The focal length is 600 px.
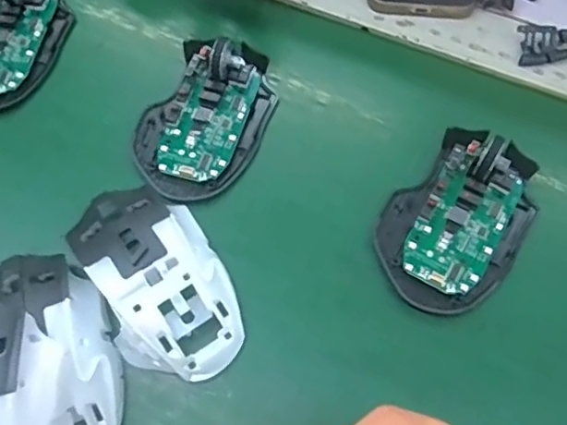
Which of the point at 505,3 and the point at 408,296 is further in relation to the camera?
the point at 505,3

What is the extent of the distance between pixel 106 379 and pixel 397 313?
15.4 cm

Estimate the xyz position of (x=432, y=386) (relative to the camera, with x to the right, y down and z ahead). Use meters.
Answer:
(0.076, 0.089, 0.305)

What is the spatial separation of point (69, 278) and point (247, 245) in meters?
0.097

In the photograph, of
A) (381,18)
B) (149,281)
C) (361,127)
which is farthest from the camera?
(381,18)

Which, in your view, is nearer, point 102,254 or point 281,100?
point 102,254

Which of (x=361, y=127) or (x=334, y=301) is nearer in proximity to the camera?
(x=334, y=301)

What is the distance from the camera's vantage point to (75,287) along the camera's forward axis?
312mm

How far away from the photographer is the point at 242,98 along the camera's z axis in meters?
0.380

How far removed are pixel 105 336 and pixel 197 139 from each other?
5.04 inches

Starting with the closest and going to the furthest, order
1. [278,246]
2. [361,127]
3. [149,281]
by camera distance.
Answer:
[149,281] → [278,246] → [361,127]

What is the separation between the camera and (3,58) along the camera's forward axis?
0.394m

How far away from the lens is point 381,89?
1.444 feet

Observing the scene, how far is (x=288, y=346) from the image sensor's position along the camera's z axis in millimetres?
317

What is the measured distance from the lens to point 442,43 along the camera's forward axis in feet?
1.336

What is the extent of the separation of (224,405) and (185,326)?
4.4 cm

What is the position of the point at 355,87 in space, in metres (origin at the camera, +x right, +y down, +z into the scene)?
(0.054, -0.093, 0.444)

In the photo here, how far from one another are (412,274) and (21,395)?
20.0 cm

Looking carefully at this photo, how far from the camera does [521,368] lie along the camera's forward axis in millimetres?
307

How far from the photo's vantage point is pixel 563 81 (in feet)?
1.285

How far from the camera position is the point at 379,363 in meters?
0.313

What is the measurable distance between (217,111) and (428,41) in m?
0.156

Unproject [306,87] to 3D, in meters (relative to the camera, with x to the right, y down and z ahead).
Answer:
(0.015, -0.082, 0.390)
